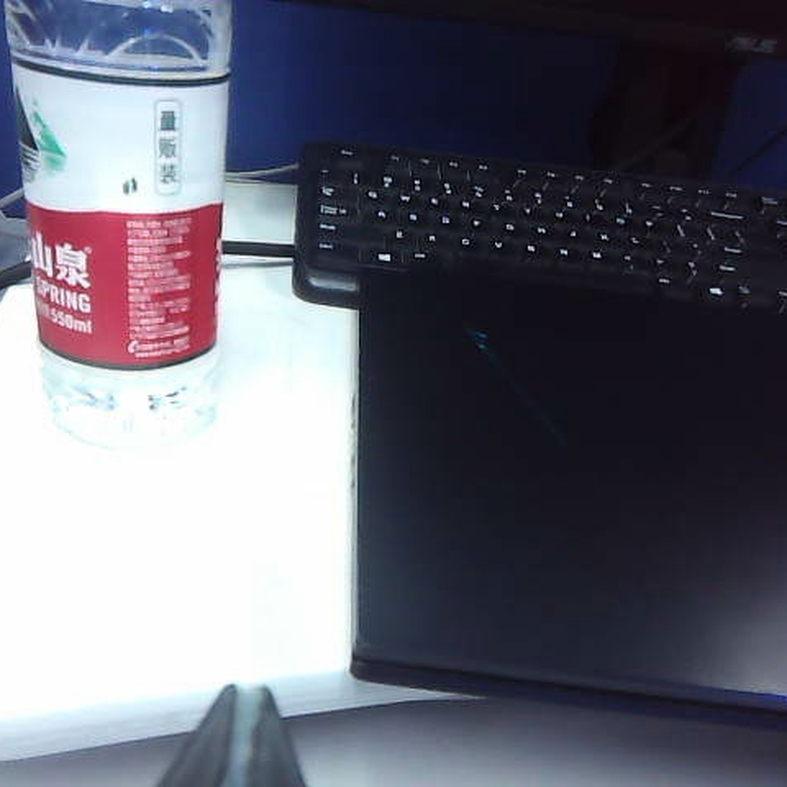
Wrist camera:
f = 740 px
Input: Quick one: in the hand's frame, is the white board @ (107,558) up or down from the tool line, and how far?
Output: 69 mm down
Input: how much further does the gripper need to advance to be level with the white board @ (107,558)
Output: around 103 mm
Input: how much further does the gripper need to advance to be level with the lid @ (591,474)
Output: around 148 mm
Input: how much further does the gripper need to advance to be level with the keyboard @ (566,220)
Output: around 371 mm
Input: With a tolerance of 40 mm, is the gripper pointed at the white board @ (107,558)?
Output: no
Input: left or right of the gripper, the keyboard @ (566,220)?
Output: right
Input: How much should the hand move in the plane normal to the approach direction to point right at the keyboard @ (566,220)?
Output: 151 mm right, 43 mm down
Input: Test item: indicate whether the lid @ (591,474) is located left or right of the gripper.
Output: right
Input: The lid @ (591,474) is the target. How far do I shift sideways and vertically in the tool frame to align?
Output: 101 mm right, 69 mm down
